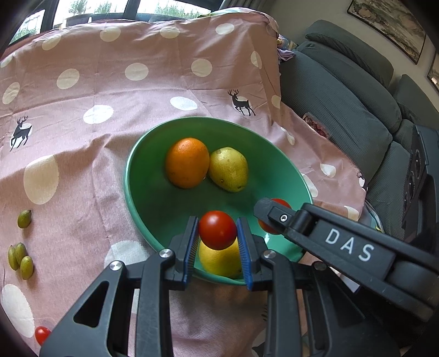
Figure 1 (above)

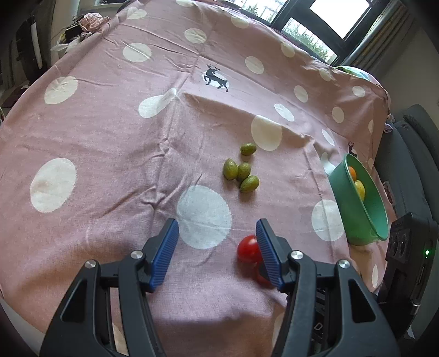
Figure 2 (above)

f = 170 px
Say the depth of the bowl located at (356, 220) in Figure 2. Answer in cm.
20.2

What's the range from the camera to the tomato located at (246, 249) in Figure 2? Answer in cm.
15.0

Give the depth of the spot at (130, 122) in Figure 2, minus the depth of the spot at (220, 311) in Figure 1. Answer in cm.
7.4

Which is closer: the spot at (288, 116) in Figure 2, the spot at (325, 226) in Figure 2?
spot at (325, 226) in Figure 2

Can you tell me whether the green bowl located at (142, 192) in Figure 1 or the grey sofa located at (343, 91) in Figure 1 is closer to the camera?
green bowl

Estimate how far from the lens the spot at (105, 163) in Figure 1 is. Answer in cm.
16.7

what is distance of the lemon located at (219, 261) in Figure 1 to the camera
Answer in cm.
13.1

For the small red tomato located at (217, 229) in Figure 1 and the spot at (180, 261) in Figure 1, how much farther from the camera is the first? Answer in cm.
3.4

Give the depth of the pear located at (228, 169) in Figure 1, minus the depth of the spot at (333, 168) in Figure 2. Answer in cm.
-13.0

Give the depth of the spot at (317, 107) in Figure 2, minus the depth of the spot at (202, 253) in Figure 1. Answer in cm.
36.8

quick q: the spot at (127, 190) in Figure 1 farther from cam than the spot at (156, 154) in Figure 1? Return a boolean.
False

